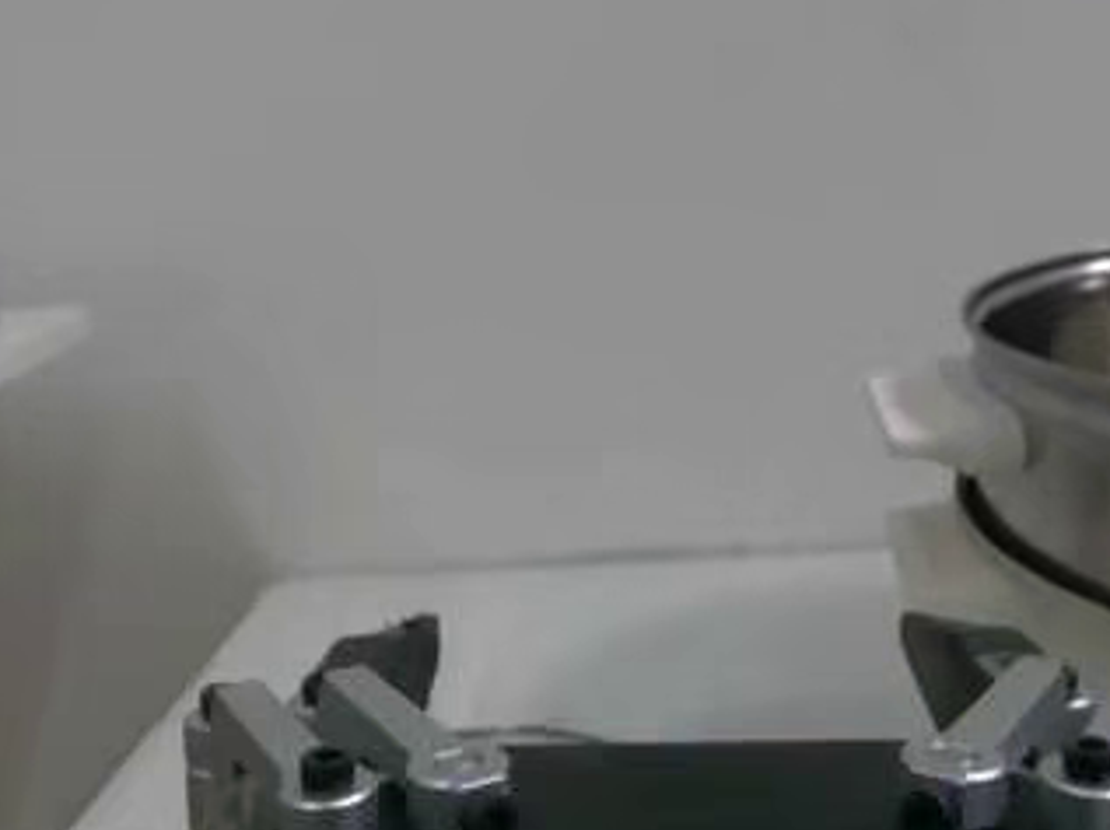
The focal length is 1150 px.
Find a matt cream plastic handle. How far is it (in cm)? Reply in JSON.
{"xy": [940, 418], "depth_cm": 39.6}
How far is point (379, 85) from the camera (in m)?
0.708
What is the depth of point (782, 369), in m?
0.739
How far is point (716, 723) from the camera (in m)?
0.581
